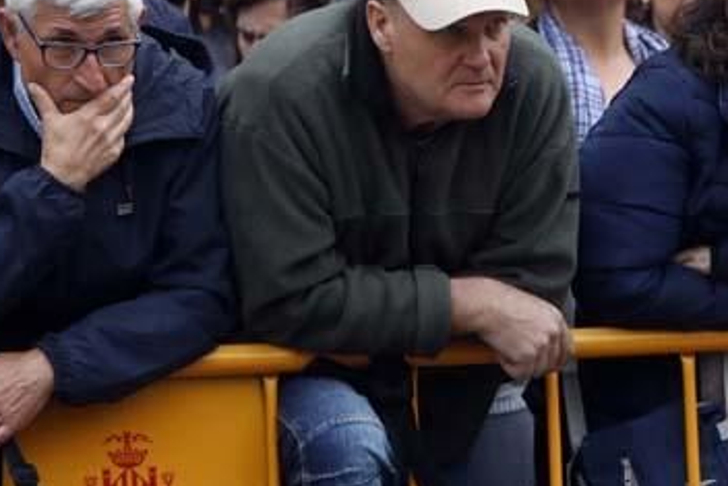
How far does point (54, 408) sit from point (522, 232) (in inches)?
38.0

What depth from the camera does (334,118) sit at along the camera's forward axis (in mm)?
11987

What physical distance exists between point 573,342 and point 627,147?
1.67 feet

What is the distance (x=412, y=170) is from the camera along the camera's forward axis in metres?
12.1

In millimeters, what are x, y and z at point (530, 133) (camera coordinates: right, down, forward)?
(320, -210, 12126)

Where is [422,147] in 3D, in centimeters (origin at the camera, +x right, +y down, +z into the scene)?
(11, -18, 1212)

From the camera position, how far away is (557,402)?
40.8 feet

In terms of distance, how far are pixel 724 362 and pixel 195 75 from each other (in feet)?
4.15

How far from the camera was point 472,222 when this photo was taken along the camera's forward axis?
39.9 feet

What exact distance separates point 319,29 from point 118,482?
954 mm

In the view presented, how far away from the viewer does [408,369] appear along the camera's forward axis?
1212 cm

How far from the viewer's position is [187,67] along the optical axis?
12.2 m

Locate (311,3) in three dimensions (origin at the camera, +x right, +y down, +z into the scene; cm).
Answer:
(-13, -59, 1544)

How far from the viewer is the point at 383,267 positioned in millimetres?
12115

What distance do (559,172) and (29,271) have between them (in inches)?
46.3

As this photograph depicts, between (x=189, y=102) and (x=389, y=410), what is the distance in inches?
27.6

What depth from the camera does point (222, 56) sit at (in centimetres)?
1615

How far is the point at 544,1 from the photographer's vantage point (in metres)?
14.8
